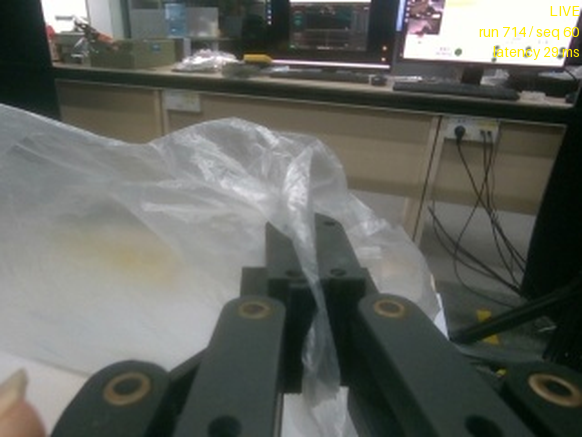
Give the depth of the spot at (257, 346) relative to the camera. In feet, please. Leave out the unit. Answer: 0.2
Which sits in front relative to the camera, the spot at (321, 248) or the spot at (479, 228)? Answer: spot at (321, 248)
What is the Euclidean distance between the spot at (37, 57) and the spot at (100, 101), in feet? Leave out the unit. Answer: 1.7
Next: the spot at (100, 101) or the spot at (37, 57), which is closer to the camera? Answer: spot at (37, 57)
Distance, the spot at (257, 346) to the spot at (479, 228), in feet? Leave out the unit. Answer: 6.5
